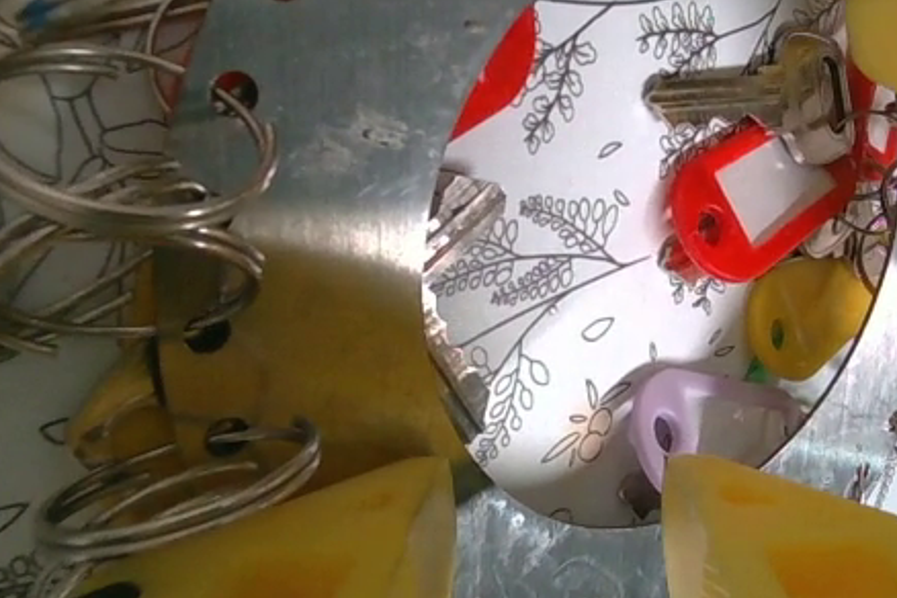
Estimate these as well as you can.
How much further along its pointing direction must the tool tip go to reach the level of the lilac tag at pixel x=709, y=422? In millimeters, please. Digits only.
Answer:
34
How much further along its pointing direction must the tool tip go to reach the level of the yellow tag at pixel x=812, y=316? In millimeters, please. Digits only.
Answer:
52
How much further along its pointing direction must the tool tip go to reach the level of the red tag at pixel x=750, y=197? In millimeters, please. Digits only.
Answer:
57
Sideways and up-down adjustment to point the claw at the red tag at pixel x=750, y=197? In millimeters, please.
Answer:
35 right, then 11 up
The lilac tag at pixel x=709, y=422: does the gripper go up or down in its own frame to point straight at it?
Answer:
down
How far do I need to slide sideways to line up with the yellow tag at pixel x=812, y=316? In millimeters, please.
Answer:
47 right
